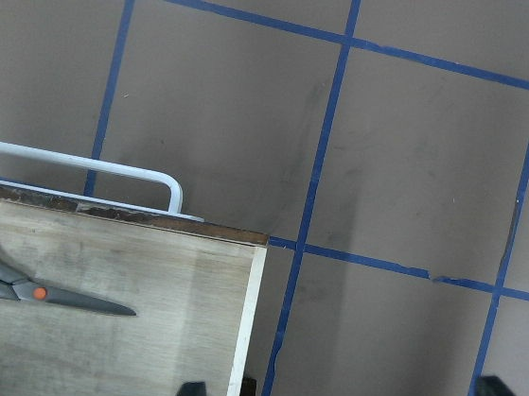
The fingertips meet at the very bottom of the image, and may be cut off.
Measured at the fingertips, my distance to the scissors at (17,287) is 336 mm.
